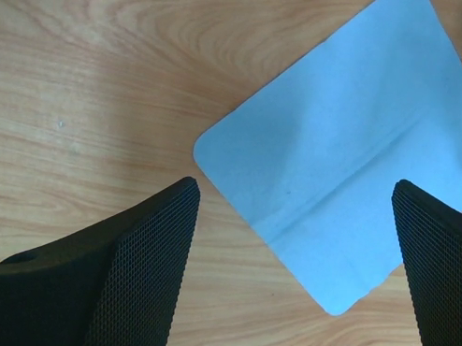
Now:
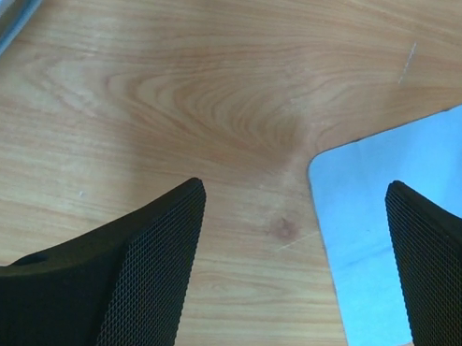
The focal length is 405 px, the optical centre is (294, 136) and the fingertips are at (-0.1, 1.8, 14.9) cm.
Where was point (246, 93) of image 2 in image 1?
[231, 24]
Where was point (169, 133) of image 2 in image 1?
[152, 62]
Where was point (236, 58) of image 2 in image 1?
out of view
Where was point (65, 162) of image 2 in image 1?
[44, 90]
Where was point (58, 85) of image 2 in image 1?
[34, 7]
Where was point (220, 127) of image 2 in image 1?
[205, 59]
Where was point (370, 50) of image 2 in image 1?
out of view
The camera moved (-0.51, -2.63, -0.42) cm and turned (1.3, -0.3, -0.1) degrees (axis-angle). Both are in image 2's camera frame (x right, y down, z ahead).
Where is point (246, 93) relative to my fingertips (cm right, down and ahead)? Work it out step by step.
Match in image 1: (231, 24)
Lens distortion: small
With the camera's turn undone = (231, 24) rotated by (-1.3, 0.3, 0.1) degrees = (234, 34)
Parallax in y = 34 - 93 = -59 px
Pixels from centre = 34 - 136 = -102 px
Depth = (focal length * move down - pixels from centre * move ahead) / parallax = (405 * (-2.63) - (-102) * (-0.42)) / (-59) = (-1065.15 - 42.84) / (-59) = -1107.99 / (-59) = 18.8 cm
Right of the camera = (x - centre x) * depth / focal length = (246 - 294) * 18.8 / 405 = -2.2 cm
Down from the camera = (y - centre y) * depth / focal length = (93 - 136) * 18.8 / 405 = -2.0 cm
Offset = (right, down, depth) - fingertips = (-2.2, -2.0, 18.8) - (-0.1, 1.8, 14.9) = (-2.1, -3.8, 3.9) cm
Between the fingers? no
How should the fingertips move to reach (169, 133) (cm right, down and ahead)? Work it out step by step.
Match in image 1: (152, 62)
Lens distortion: small
With the camera's turn undone = (152, 62) rotated by (-1.3, 0.3, 0.1) degrees = (155, 71)
Parallax in y = 71 - 133 = -62 px
Pixels from centre = 71 - 136 = -65 px
Depth = (focal length * move down - pixels from centre * move ahead) / parallax = (405 * (-2.63) - (-65) * (-0.42)) / (-62) = (-1065.15 - 27.3) / (-62) = -1092.45 / (-62) = 17.6 cm
Right of the camera = (x - centre x) * depth / focal length = (169 - 294) * 17.6 / 405 = -5.4 cm
Down from the camera = (y - centre y) * depth / focal length = (133 - 136) * 17.6 / 405 = -0.1 cm
Offset = (right, down, depth) - fingertips = (-5.4, -0.1, 17.6) - (-0.1, 1.8, 14.9) = (-5.3, -1.9, 2.7) cm
Between the fingers? no
